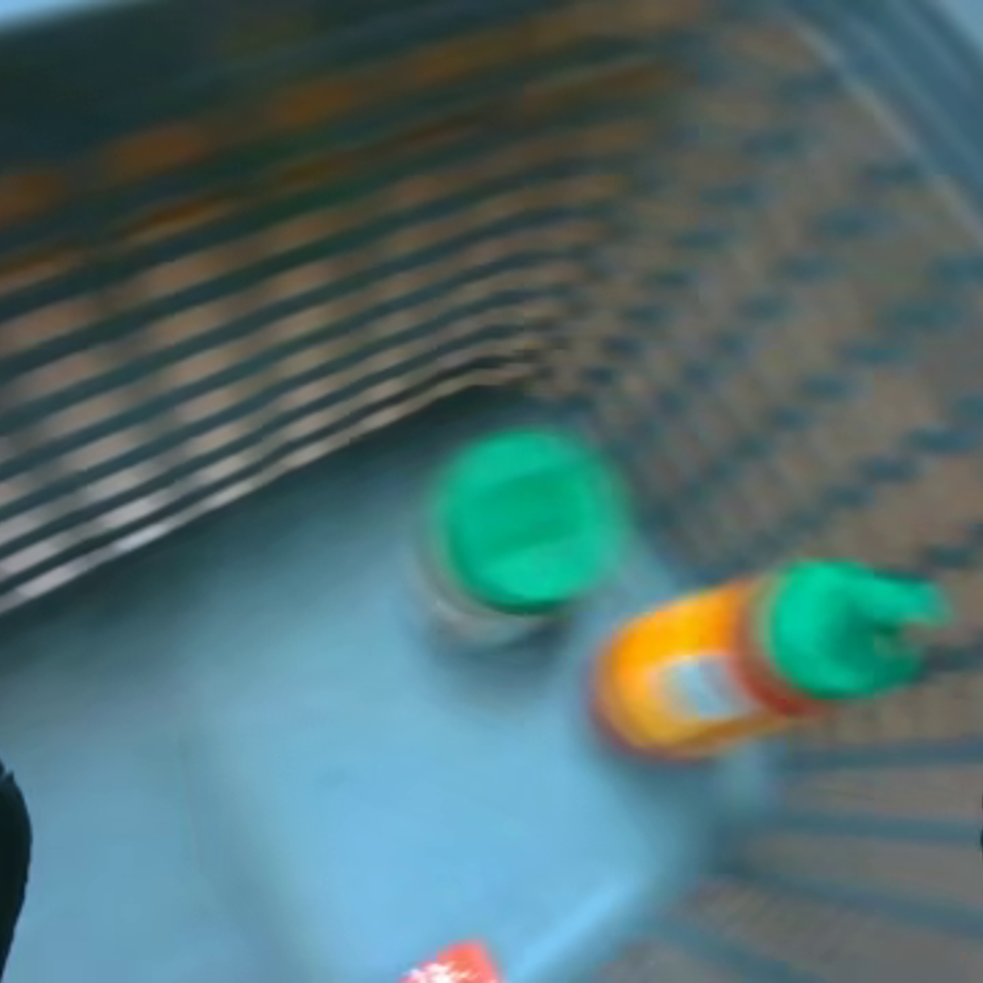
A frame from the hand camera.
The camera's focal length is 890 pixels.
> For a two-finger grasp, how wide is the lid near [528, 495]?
67 mm
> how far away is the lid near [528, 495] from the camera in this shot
314 mm
